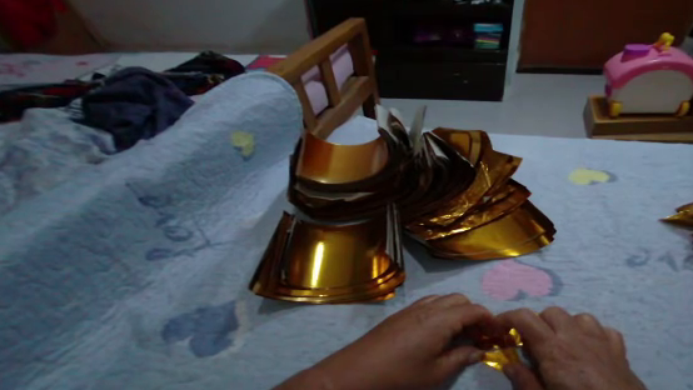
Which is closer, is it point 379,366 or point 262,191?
point 379,366

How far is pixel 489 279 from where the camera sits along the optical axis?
1.150ft

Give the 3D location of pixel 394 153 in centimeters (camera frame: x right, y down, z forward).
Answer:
(5.2, -5.9, 41.9)

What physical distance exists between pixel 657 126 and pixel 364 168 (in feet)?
3.26

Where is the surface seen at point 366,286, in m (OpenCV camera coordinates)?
(0.018, 0.103, 0.330)

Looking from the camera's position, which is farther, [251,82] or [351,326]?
[251,82]

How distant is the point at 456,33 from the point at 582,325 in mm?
1834

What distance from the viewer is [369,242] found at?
0.38 meters

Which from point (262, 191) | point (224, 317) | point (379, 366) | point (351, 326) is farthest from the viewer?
point (262, 191)

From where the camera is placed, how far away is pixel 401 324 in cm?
26.6

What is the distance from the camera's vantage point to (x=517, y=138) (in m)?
0.58

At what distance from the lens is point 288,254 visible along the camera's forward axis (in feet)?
1.25

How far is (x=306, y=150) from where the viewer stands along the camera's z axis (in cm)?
47.6

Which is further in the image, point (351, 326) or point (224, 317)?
point (224, 317)

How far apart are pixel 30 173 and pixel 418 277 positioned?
1.385 ft

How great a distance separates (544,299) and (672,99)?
0.98 m

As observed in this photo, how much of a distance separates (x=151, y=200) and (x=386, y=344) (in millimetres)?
352

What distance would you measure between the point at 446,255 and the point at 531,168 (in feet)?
0.76

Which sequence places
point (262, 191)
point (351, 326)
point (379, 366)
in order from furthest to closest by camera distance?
point (262, 191)
point (351, 326)
point (379, 366)

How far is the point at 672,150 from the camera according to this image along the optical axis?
0.47 m

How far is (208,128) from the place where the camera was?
0.56 metres

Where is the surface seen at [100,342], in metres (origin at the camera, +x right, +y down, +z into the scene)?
(-0.219, 0.182, 0.416)

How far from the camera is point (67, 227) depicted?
1.368ft
